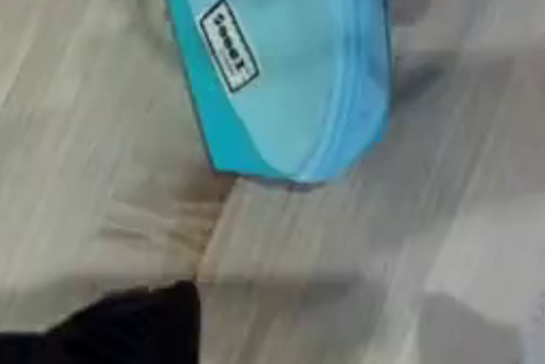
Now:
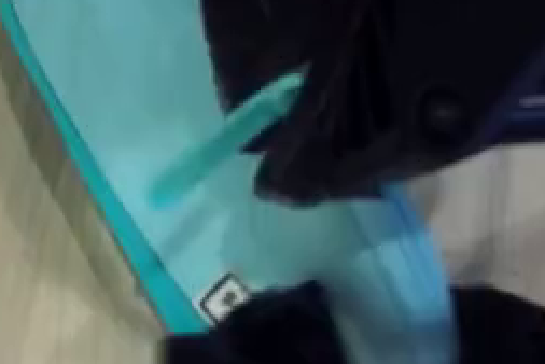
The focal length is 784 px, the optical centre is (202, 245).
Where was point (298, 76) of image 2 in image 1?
out of view
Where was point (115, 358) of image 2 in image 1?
[137, 63]
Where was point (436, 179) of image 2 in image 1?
out of view
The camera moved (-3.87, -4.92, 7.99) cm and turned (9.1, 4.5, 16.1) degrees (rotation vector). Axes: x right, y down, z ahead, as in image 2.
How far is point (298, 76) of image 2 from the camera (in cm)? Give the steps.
In image 1: out of view, so can't triangulate
Estimated depth ≈ 14.3 cm
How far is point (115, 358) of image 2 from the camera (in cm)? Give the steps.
In image 1: (137, 63)
Lens distortion: small
Without the rotation = (137, 63) rotated by (-9.1, -4.5, -16.1) degrees = (47, 221)
Parallax in y = 221 - 358 = -137 px
Pixels from centre = 221 - 245 = -24 px
Depth = (focal length · move down - pixels from centre · move ahead) / parallax = (784 · (-4.92) - (-24) · 7.99) / (-137) = (-3857.28 - (-191.76)) / (-137) = -3665.52 / (-137) = 26.8 cm
